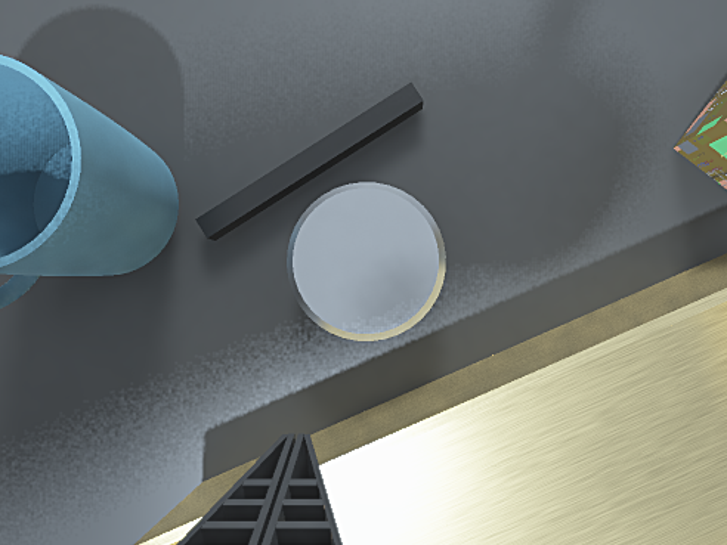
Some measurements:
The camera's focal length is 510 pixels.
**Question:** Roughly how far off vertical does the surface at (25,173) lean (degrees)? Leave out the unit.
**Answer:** 3

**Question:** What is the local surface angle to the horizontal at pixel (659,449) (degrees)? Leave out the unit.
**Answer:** 0

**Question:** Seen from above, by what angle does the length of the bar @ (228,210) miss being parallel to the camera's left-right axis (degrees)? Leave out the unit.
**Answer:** 32

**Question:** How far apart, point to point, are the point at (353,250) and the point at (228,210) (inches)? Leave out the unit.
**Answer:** 3.2

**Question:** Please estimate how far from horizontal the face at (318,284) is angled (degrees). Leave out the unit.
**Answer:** 0

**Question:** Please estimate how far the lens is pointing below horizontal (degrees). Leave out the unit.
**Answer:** 85

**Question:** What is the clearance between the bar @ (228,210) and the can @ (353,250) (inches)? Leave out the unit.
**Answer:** 0.8

